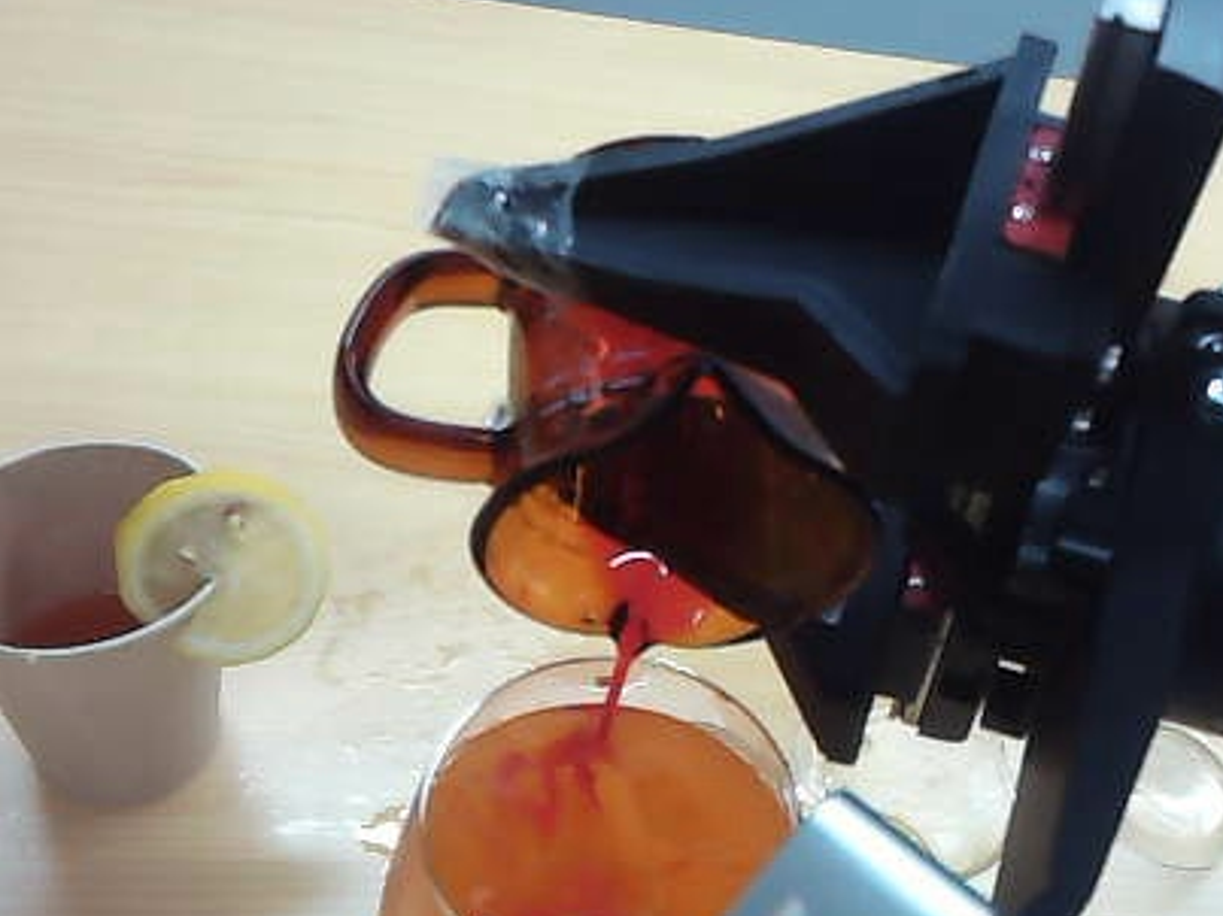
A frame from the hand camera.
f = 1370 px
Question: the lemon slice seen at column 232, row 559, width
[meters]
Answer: Approximately 0.054 meters.

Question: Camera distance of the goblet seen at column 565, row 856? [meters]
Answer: Around 0.238 meters.

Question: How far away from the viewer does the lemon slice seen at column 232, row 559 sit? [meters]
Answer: It's roughly 0.368 meters from the lens.

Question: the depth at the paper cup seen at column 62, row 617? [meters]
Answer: 0.415 meters from the camera.

